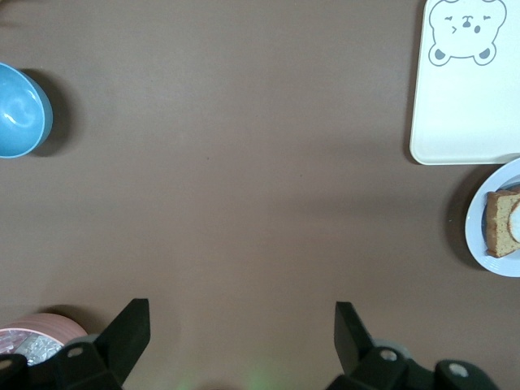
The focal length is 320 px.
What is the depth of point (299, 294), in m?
0.582
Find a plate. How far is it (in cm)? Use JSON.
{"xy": [506, 176], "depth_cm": 50.2}
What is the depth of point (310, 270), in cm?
57.0
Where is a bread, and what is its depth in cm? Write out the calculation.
Location: (502, 201)
Edge pixels: (502, 190), (502, 256)
Size in pixels = 256 - 190 = 66 px
Physical size ≈ 11.2 cm
Depth = focal length * physical size / size in pixels = 320 * 11.2 / 66 = 54.3 cm
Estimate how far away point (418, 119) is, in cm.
50.4
